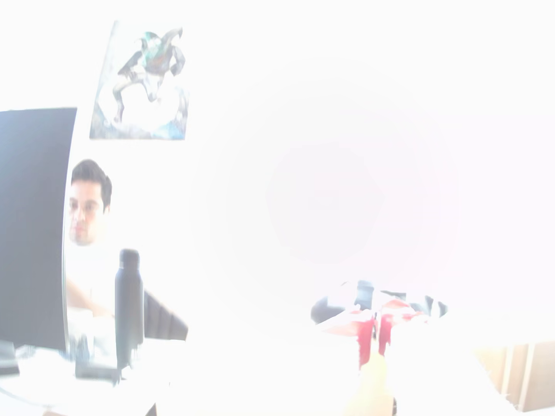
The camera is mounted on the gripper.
What's the z-distance of the spot at pixel 528,258 from the camera?
[A] 1.374 m
[B] 0.941 m
[B] 0.941 m
What is the true 3D distance from the spot at pixel 171,36 to the spot at pixel 331,190?
[A] 0.332 m
[B] 0.495 m
[C] 0.738 m
[B] 0.495 m
If I'm looking through this camera, how far away is the spot at pixel 331,190?
[A] 0.463 m
[B] 0.942 m
[B] 0.942 m
Estimate the camera's range to the spot at pixel 276,149.
[A] 0.945 m
[B] 1.701 m
[A] 0.945 m
